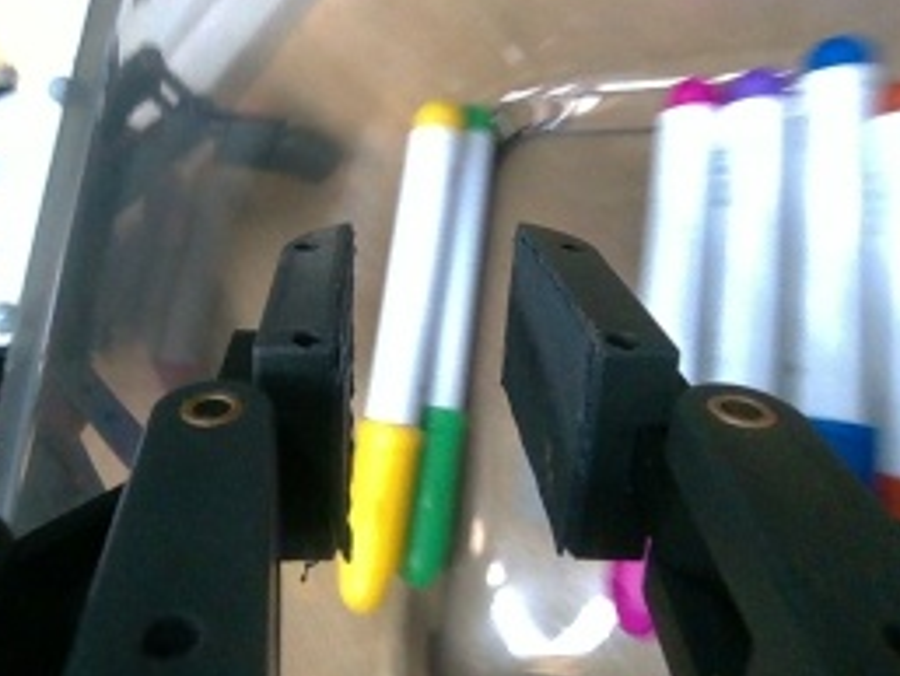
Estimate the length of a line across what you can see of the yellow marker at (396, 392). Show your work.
True size ≈ 13.4 cm
Edge pixels: (361, 612), (443, 103)
Size in the image = √((443 − 361)² + (612 − 103)²) = 516 px
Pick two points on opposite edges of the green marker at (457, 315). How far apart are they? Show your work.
True size ≈ 13.2 cm
Edge pixels: (425, 587), (482, 111)
Size in the image = √((482 − 425)² + (587 − 111)²) = 479 px
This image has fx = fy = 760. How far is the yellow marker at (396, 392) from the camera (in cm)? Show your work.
Distance = focal length × true size ÷ size in the image = 760 × 13.4 ÷ 516 = 19.7 cm
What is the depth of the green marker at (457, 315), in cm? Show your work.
Distance = focal length × true size ÷ size in the image = 760 × 13.2 ÷ 479 = 20.9 cm
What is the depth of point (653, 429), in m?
0.072
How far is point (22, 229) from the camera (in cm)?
16.2
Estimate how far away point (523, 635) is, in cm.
20.2
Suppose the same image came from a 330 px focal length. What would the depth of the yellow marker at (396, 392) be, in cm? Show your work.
Distance = focal length × true size ÷ size in the image = 330 × 13.4 ÷ 516 = 8.6 cm
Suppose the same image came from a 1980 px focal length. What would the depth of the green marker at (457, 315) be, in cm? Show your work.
Distance = focal length × true size ÷ size in the image = 1980 × 13.2 ÷ 479 = 54.6 cm
